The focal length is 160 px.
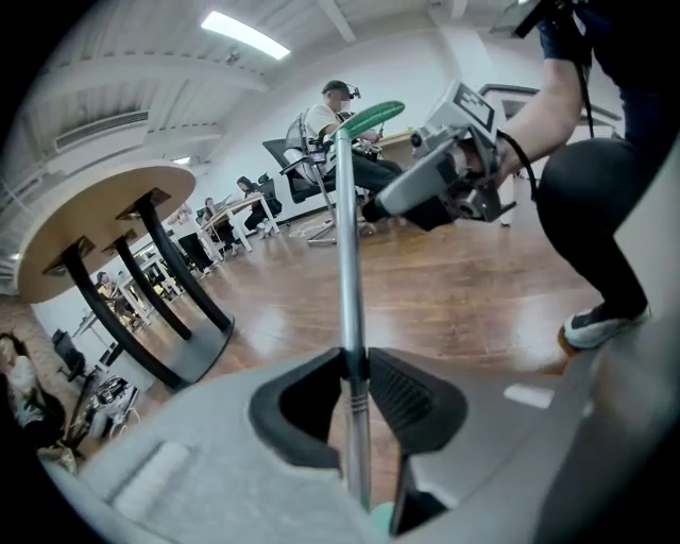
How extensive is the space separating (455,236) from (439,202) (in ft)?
2.48

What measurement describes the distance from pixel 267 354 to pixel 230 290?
3.030 ft

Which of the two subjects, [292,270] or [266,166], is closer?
[292,270]

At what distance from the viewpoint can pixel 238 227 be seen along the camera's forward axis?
1.99 meters

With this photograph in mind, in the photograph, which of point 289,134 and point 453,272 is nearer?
point 453,272

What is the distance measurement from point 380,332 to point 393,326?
1.60 inches

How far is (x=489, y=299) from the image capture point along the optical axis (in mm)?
387

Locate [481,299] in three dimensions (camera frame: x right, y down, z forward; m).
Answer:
(0.417, 0.090, 0.400)

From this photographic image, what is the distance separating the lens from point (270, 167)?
2695 mm

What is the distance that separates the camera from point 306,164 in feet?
2.91

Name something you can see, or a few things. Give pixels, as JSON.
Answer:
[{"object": "teal grip", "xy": [369, 115]}, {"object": "pole", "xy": [350, 276]}]

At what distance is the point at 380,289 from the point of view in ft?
1.98

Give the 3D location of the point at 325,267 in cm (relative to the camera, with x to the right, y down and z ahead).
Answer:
(-11.6, -1.6, 91.3)

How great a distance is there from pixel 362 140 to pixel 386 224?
627 millimetres

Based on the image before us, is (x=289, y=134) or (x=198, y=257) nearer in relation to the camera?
(x=289, y=134)

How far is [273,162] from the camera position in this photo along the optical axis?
2614 millimetres

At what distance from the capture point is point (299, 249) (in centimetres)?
138.4

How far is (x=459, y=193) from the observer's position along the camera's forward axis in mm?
151
